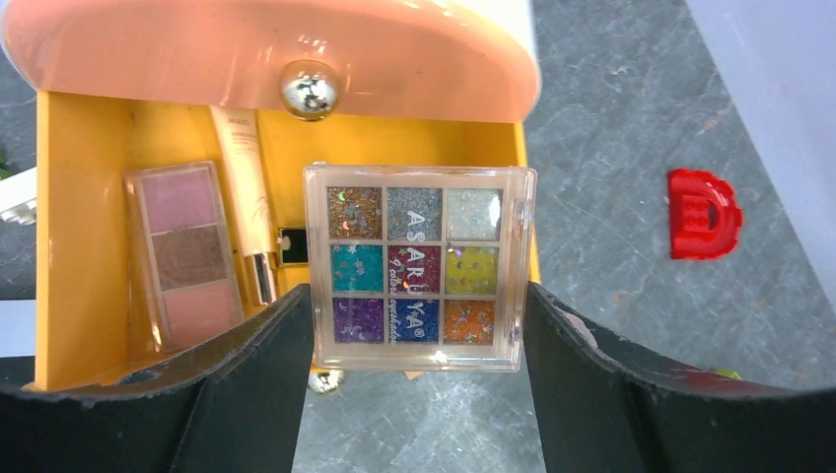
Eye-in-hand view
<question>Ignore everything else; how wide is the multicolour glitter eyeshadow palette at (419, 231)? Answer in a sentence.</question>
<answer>The real width of the multicolour glitter eyeshadow palette at (419, 231) is roughly 2.6 inches.</answer>
